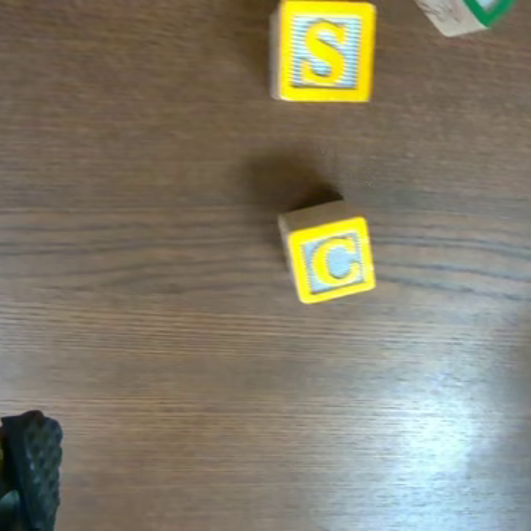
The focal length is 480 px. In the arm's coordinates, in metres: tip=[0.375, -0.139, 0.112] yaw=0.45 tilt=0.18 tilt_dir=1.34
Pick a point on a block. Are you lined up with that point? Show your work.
Block: pixel (326, 236)
Spot straight below the gripper: (248, 258)
Gap right in the picture ≈ 0.027 m
Gap up in the picture ≈ 0.018 m
Picture right, in the arm's axes = (cos(yaw), sin(yaw)) = (cos(0.45), sin(0.45)) = (0.900, 0.435)
Picture up, in the arm's axes = (-sin(yaw), cos(yaw)) = (-0.435, 0.900)
Move = gap right × picture right + gap up × picture up = 0.027 × (0.900, 0.435) + 0.018 × (-0.435, 0.900) = (0.016, 0.028) m
Goal = tip + move = (0.375, -0.139) + (0.016, 0.028) = (0.391, -0.111) m
Distance to move = √(0.016² + 0.028²) = 0.032 m
Lined up (within 0.02 m)? 0.032 ≥ 0.02, so no
